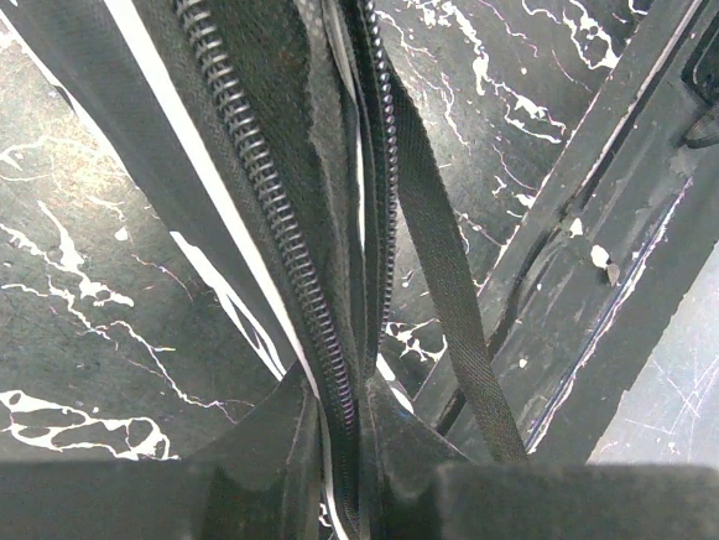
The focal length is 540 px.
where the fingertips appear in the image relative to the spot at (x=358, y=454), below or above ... above
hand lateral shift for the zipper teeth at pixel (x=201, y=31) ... 1.8 centimeters to the left
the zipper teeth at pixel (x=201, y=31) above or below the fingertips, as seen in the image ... above
